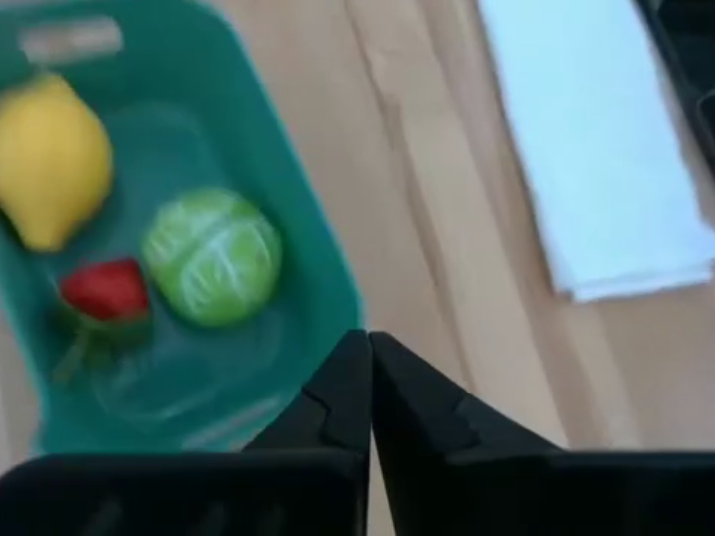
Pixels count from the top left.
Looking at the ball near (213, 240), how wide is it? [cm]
4.6

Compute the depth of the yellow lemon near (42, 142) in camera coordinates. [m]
0.162

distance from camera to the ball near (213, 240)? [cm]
16.8

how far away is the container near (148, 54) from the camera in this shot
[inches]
7.4

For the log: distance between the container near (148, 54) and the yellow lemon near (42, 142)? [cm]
5.5

